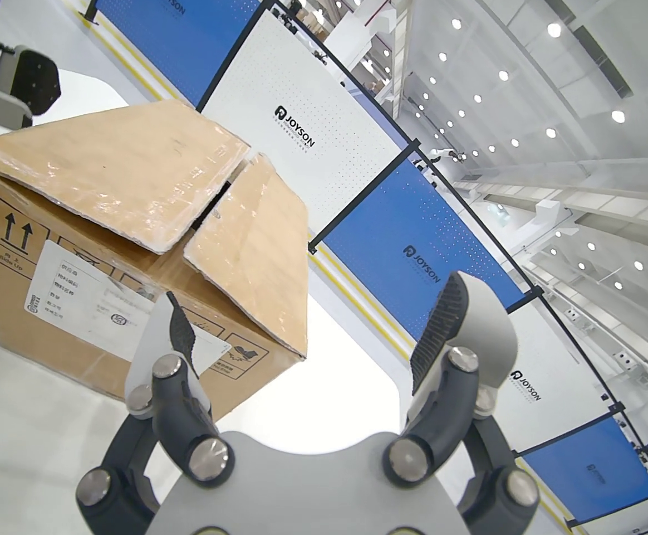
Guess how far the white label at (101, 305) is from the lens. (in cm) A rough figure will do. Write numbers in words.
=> seventeen centimetres
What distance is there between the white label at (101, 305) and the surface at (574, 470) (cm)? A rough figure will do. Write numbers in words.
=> three hundred seventy-four centimetres
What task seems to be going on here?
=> Handling a cardboard box, perhaps its flaps
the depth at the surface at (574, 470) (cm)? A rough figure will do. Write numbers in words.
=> two hundred thirty-two centimetres
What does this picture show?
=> A two-fingered gripper is in front of a cardboard box on a white surface, with blue and white partition panels behind it in a large indoor hall.
